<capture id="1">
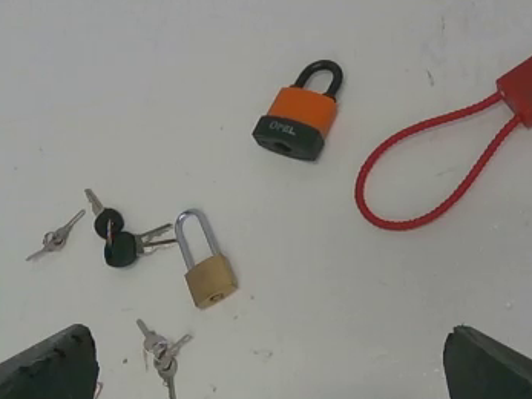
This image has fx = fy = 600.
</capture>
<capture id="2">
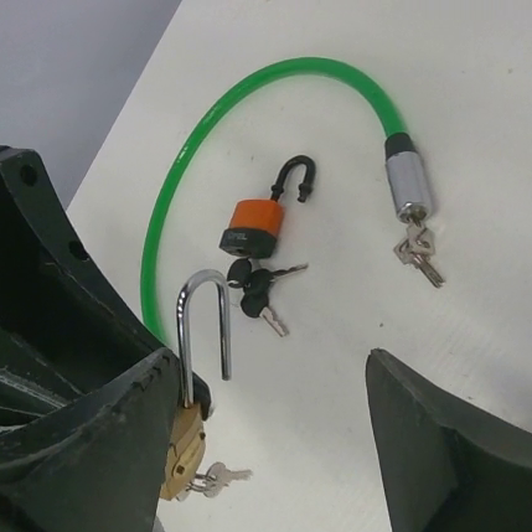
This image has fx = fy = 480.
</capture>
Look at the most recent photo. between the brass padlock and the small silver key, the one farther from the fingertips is the small silver key.
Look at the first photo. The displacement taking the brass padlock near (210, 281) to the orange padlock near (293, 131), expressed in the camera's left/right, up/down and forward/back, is 0.05 m to the right, 0.10 m up and 0.01 m back.
